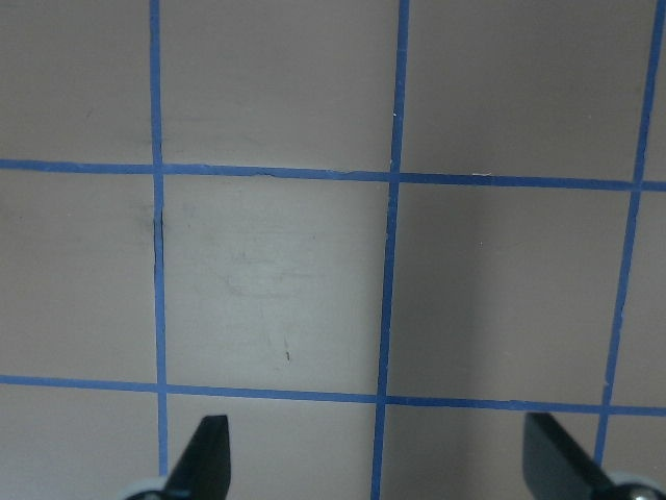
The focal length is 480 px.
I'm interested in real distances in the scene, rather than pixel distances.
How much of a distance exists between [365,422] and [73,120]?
0.440 metres

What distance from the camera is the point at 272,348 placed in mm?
519

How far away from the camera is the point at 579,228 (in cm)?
48.8

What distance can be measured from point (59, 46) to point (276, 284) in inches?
12.60

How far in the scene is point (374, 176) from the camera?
0.486m

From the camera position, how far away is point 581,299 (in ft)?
1.638

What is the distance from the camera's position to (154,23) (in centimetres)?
46.9

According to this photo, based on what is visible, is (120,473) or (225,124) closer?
(225,124)

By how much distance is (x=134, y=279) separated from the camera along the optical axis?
0.511m

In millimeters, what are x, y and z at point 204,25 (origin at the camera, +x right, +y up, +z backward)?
(-130, 218, -468)

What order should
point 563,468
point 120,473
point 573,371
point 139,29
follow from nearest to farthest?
point 563,468 → point 139,29 → point 573,371 → point 120,473

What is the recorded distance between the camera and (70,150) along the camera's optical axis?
49.1 cm

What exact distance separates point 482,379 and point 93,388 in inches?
16.79

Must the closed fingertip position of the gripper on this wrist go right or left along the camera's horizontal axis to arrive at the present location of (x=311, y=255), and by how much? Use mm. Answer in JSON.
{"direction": "left", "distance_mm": 39}

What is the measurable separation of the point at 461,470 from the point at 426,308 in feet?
0.623

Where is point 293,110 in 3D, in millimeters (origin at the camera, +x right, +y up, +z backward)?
(-43, 137, -479)

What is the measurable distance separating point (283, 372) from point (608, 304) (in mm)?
349

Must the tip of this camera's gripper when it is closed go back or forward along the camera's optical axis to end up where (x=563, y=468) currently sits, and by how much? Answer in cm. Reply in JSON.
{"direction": "back", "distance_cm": 4.1}

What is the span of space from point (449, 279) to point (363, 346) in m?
0.115

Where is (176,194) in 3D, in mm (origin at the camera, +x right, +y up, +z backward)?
(-166, 56, -495)

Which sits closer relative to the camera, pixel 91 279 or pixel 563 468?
pixel 563 468

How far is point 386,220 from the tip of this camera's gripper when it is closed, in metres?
0.346

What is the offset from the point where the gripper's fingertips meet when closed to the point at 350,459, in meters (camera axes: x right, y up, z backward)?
(0.002, -0.176, -0.376)

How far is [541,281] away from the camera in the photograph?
0.498 metres

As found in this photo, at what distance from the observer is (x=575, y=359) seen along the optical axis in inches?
20.07

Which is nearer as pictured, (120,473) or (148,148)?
(148,148)

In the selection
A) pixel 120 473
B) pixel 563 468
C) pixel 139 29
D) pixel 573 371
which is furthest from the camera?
pixel 120 473
